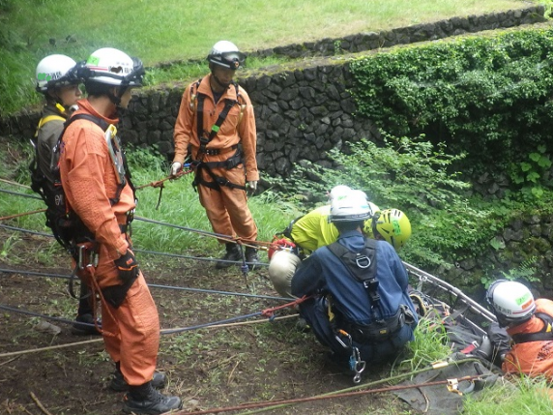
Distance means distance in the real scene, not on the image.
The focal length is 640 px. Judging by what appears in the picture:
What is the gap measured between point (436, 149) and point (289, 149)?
8.85 ft

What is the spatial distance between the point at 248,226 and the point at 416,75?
6094mm

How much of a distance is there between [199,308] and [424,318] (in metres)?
1.96

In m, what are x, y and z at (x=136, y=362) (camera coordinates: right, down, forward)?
(-0.82, 0.90, 3.73)

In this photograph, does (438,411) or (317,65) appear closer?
(438,411)

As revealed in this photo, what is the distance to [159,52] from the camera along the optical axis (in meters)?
11.1

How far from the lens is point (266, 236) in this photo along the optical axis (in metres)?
7.09

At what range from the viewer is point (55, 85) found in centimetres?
448

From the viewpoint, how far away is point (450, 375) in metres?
4.56

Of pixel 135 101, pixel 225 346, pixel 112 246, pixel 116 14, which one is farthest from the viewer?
pixel 116 14

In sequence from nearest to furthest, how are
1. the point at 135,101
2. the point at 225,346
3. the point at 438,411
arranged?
the point at 438,411 < the point at 225,346 < the point at 135,101

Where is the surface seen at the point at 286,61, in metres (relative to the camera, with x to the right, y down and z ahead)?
(0.17, -2.50, 10.95)

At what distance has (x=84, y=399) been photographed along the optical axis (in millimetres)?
4148

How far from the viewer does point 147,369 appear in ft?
12.4

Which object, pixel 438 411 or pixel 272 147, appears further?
pixel 272 147

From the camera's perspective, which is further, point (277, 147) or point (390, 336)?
point (277, 147)

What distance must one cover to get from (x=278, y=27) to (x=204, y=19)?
1.66 m

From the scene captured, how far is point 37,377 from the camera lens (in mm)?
4337

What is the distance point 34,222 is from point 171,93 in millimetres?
3239

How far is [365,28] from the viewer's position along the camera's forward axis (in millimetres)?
12273

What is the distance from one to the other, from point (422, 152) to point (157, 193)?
163 inches

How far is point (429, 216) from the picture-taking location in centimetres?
957

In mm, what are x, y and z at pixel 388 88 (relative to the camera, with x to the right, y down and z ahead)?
(1865, -1986, 10641)
